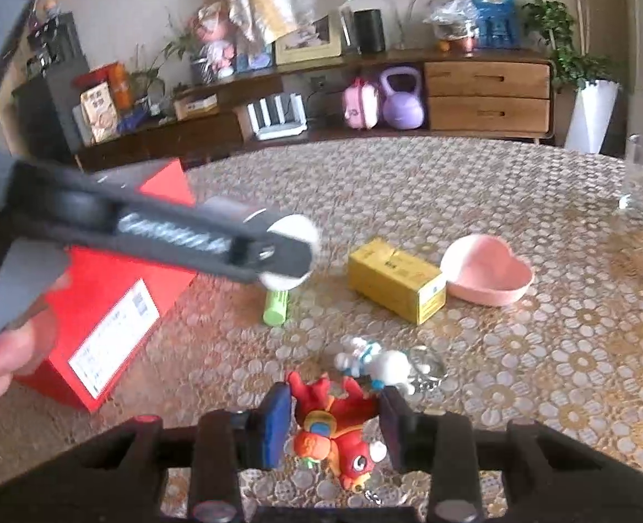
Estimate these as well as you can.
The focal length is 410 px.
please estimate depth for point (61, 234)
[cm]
Roughly 10.3 centimetres from the viewpoint.
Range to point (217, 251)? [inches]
It's 5.0 inches away.
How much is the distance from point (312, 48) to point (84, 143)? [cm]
approx 147.8 centimetres
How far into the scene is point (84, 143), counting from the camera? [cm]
I'd estimate 215.1 centimetres.
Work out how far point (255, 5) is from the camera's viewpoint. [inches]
64.7 inches or so.
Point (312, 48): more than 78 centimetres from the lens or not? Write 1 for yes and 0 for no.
1
